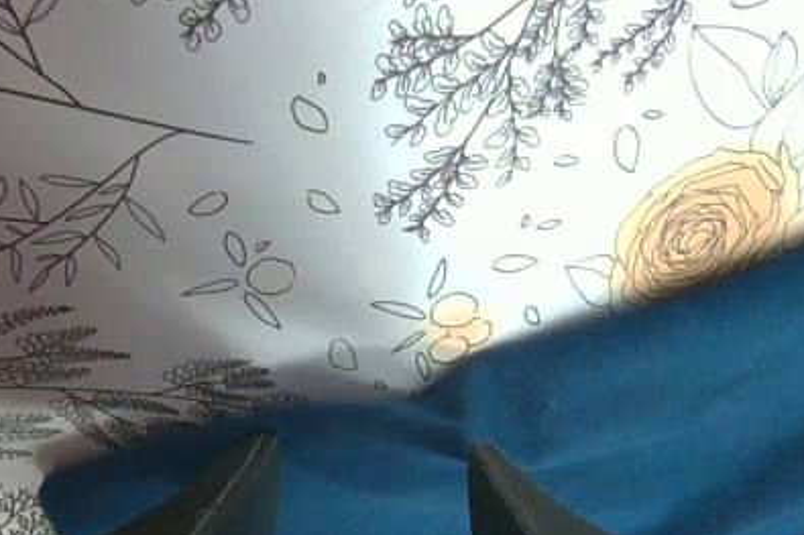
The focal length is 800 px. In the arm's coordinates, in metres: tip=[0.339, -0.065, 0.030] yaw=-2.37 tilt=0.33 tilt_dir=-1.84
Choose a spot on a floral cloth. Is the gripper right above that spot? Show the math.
Floral cloth: at (121, 149)
Going straight down, the gripper lands at: (350, 410)
Gap right in the picture ~ -0.032 m
Gap up in the picture ~ 0.059 m
Picture right, in the arm's axes = (cos(yaw), sin(yaw)) = (cos(-2.37), sin(-2.37)) = (-0.717, -0.697)
Picture up, in the arm's axes = (-sin(yaw), cos(yaw)) = (0.697, -0.717)
Move = gap right * picture right + gap up * picture up = -0.032 * (-0.717, -0.697) + 0.059 * (0.697, -0.717) = (0.064, -0.020) m
Goal = tip + move = (0.339, -0.065) + (0.064, -0.020) = (0.403, -0.085) m
Distance to move = sqrt(0.064**2 + (-0.020)**2) = 0.067 m
Lined up (within 0.02 m)? 0.067 >= 0.02, so no
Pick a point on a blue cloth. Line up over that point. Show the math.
Blue cloth: at (786, 428)
Going straight down, the gripper lands at: (350, 410)
Gap right in the picture ~ 0.103 m
Gap up in the picture ~ -0.023 m
Picture right, in the arm's axes = (cos(yaw), sin(yaw)) = (cos(-2.37), sin(-2.37)) = (-0.717, -0.697)
Picture up, in the arm's axes = (-sin(yaw), cos(yaw)) = (0.697, -0.717)
Move = gap right * picture right + gap up * picture up = 0.103 * (-0.717, -0.697) + (-0.023) * (0.697, -0.717) = (-0.090, -0.055) m
Goal = tip + move = (0.339, -0.065) + (-0.090, -0.055) = (0.249, -0.120) m
Distance to move = sqrt((-0.090)**2 + (-0.055)**2) = 0.105 m
Lined up before the move (within 0.02 m)? 0.105 >= 0.02, so no
